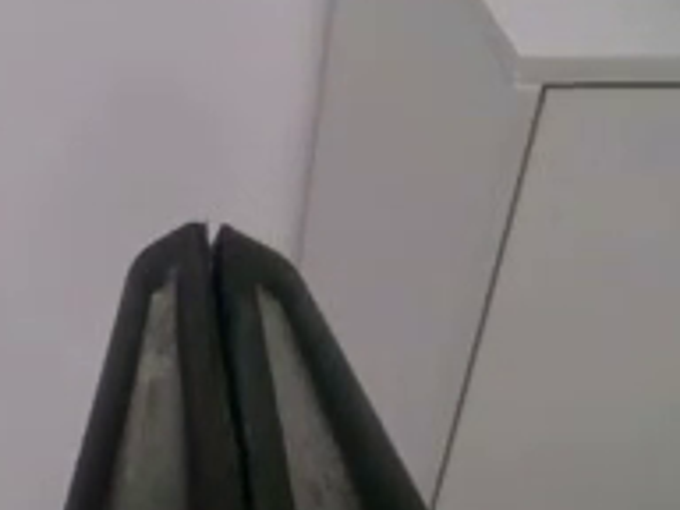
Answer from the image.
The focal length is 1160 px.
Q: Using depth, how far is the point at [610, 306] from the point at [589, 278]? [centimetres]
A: 1.7 cm
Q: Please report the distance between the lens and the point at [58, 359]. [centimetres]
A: 70.3 cm
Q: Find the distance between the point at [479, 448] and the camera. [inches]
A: 17.2 in
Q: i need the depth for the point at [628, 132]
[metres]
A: 0.366 m
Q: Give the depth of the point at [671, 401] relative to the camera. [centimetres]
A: 44.5 cm
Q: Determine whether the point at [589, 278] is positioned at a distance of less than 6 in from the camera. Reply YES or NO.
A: NO
